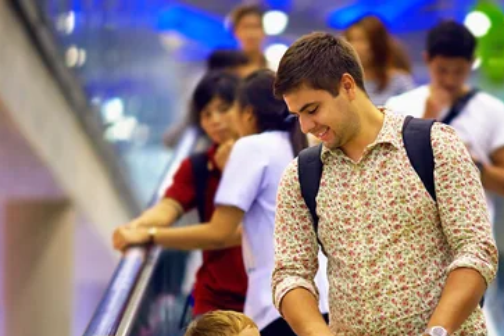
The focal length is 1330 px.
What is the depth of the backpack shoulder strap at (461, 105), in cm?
662.9
